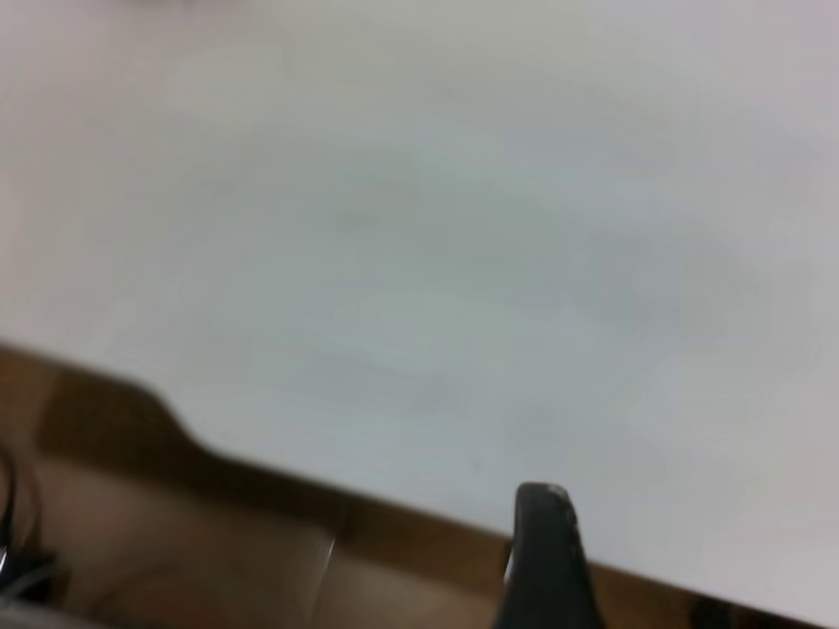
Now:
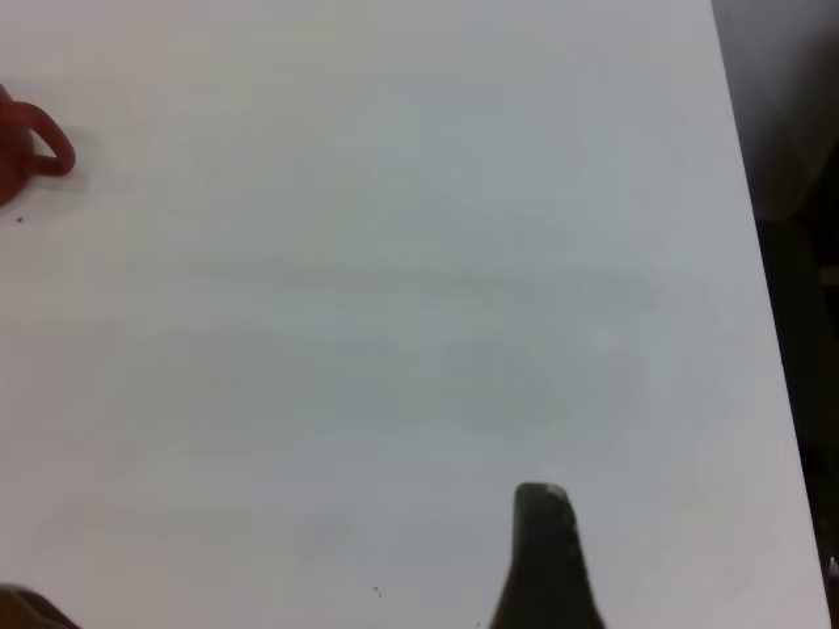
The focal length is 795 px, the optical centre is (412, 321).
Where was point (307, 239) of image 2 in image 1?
[461, 90]
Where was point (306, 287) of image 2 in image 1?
[451, 144]
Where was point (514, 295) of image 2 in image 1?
[674, 191]
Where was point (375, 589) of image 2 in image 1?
[470, 464]
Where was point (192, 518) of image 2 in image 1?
[305, 359]
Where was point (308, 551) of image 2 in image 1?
[411, 414]
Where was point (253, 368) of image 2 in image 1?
[384, 222]
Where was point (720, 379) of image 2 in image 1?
out of view
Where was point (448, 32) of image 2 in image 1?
out of view
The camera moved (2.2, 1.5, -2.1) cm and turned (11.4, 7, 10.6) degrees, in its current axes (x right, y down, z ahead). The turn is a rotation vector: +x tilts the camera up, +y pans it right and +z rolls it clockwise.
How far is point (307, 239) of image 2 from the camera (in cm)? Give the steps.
Same point in image 1: (461, 90)
Lens distortion: small
With the camera's turn undone = (461, 90) rotated by (-11.4, -7, -10.6) degrees = (336, 257)
Disparity in x = 336 − 307 = 29 px
Pixels from centre = 336 − 412 = -76 px
Depth = (focal length × move right − pixels from centre × move ahead) / disparity = (795 × 2.2 − (-76) × (-2.1)) / 29 = (1749 − 159.6) / 29 = 1589.4 / 29 = 54.8 cm
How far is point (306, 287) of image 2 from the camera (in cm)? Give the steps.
Same point in image 1: (451, 144)
Lens distortion: small
With the camera's turn undone = (451, 144) rotated by (-11.4, -7, -10.6) degrees = (336, 309)
Disparity in x = 336 − 306 = 30 px
Pixels from centre = 336 − 412 = -76 px
Depth = (focal length × move right − pixels from centre × move ahead) / disparity = (795 × 2.2 − (-76) × (-2.1)) / 30 = (1749 − 159.6) / 30 = 1589.4 / 30 = 53.0 cm
